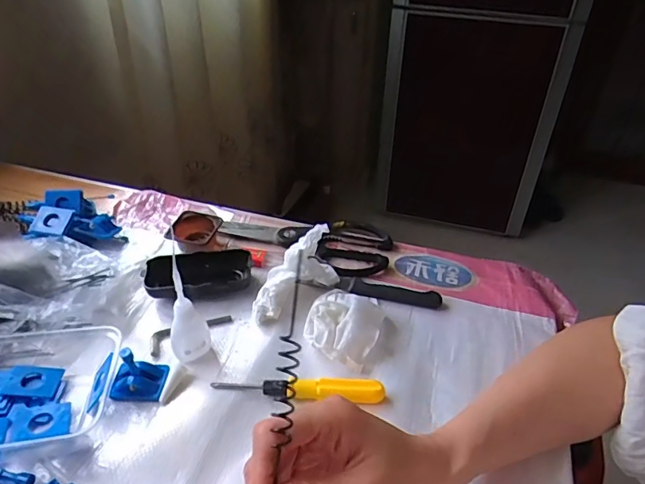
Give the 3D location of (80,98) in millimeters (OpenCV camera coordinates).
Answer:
(-538, -320, 1086)

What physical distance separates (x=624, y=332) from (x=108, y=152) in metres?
1.140

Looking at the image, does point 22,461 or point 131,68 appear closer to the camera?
point 22,461

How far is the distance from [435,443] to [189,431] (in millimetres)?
196

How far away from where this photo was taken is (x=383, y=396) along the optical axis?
0.409 m

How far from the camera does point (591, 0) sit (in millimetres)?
2172

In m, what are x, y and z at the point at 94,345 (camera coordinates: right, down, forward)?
(-0.209, 0.095, 0.448)

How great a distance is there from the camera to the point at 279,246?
22.69 inches

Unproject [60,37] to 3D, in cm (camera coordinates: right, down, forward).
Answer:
(-52.8, -41.4, 98.5)

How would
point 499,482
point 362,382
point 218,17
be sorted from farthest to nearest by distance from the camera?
1. point 218,17
2. point 362,382
3. point 499,482

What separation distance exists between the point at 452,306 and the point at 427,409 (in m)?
0.135

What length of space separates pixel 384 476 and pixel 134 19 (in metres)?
1.009

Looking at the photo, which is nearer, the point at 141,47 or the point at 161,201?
the point at 161,201

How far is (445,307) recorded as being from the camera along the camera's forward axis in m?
0.511

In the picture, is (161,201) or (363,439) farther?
(161,201)

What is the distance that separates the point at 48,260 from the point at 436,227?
167.4cm

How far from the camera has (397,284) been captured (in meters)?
0.536

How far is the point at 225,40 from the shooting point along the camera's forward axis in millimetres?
1376

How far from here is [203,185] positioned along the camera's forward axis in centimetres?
134.1

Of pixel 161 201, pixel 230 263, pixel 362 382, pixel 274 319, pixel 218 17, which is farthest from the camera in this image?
pixel 218 17

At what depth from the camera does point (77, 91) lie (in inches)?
42.39

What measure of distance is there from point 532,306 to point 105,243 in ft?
1.588

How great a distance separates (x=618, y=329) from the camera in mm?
384
